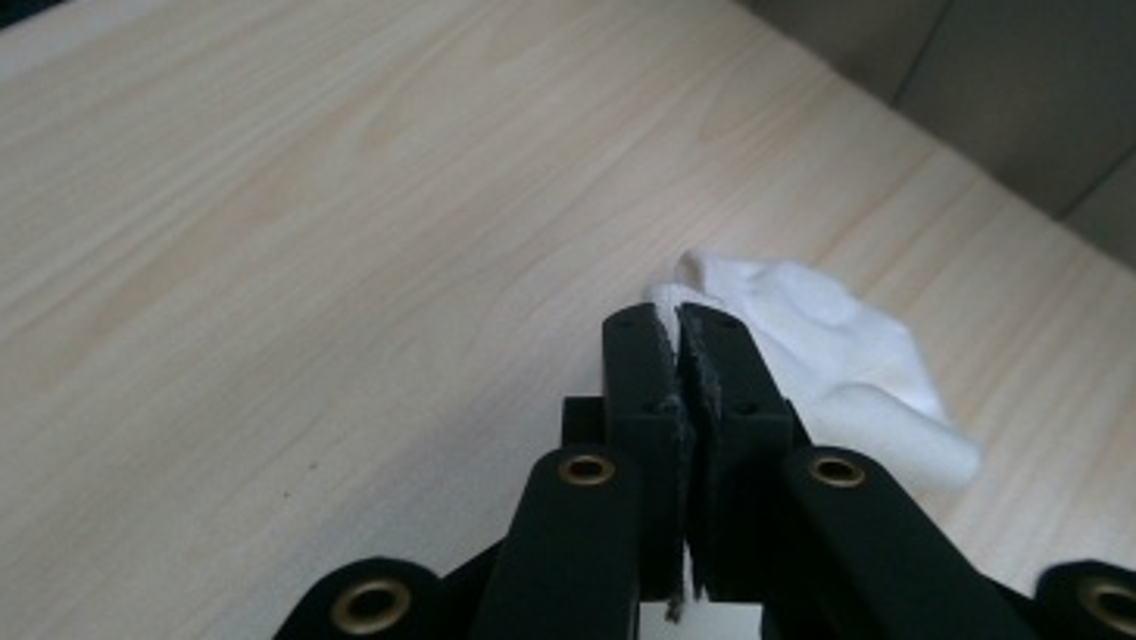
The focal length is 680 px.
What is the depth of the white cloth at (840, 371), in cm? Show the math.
Physical size ≈ 8.3 cm
Endpoints: (678, 263), (977, 462)
Size in the image = √((977 − 678)² + (462 − 263)²) = 359 px
Distance = focal length × physical size / size in the image = 680 × 8.3 / 359 = 15.7 cm
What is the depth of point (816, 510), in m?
0.065
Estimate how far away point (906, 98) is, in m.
0.206
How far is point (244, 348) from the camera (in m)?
0.162
